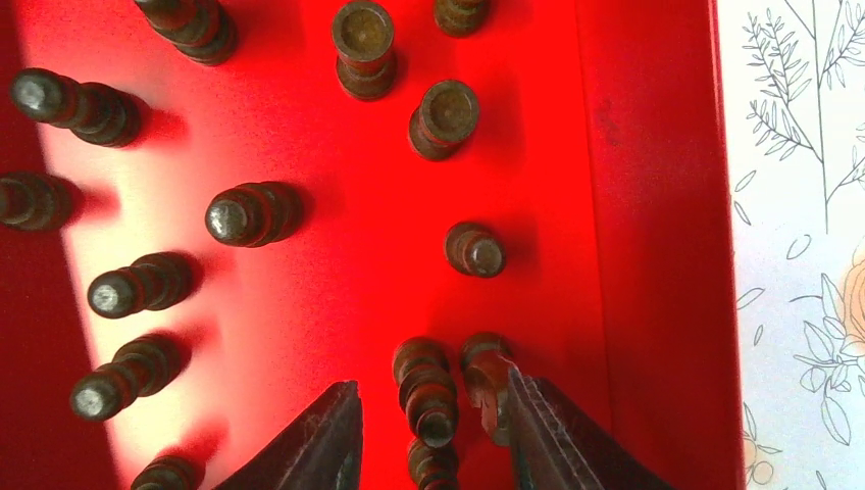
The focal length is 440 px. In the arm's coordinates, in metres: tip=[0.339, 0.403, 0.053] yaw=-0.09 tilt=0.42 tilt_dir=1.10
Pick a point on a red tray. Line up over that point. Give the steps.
Red tray: pixel (587, 170)
Where the gripper would land: (437, 387)
Error right in the image: about 0.050 m
Error up in the image: about 0.055 m
Image right, in the arm's axes = (cos(yaw), sin(yaw)) = (cos(-0.09), sin(-0.09)) = (0.996, -0.090)
Image up, in the arm's axes = (-sin(yaw), cos(yaw)) = (0.090, 0.996)
Move = error right * image right + error up * image up = 0.050 * (0.996, -0.090) + 0.055 * (0.090, 0.996) = (0.055, 0.050) m
Target = tip + move = (0.339, 0.403) + (0.055, 0.050) = (0.394, 0.453) m
Distance to move = sqrt(0.055^2 + 0.050^2) = 0.074 m
Lined up before moving (within 0.02 m)? 0.074 >= 0.02, so no
